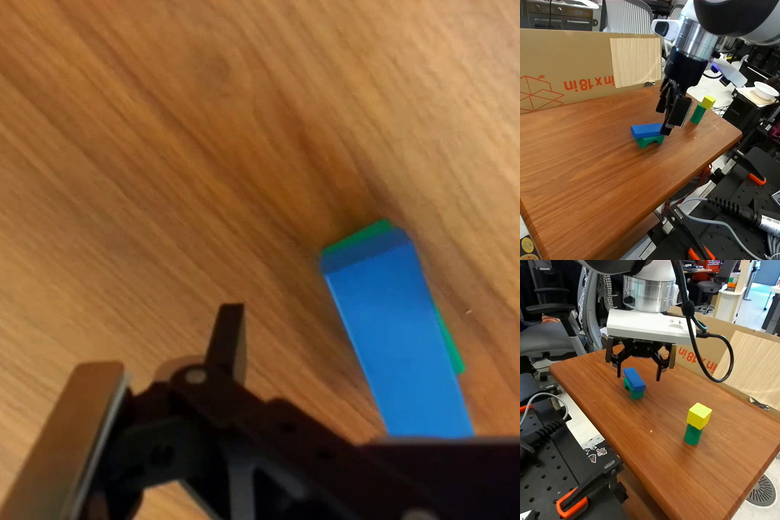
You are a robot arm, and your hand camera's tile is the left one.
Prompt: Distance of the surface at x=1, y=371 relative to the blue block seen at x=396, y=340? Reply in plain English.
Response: The segment joining the blue block seen at x=396, y=340 and the surface at x=1, y=371 has a length of 162 mm.

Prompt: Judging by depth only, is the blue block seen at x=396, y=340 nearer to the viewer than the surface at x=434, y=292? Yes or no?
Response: yes

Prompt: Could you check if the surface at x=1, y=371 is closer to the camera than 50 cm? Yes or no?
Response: yes

